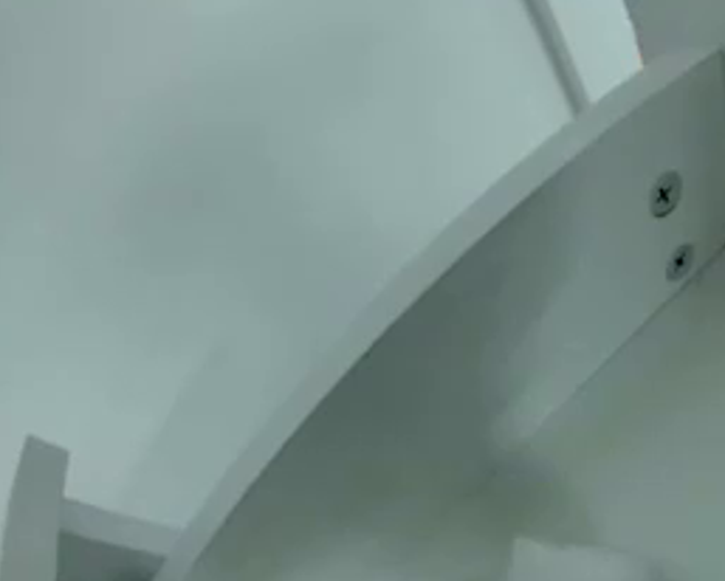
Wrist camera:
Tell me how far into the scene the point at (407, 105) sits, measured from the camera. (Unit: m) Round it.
Approx. 0.42 m.
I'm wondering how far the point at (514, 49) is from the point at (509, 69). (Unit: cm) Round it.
Approx. 2 cm.
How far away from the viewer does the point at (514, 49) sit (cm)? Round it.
Approx. 42 cm.
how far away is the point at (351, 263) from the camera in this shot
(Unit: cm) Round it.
Approx. 47 cm.
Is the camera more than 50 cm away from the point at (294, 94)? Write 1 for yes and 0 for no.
0
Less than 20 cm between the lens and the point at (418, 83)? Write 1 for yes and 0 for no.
0
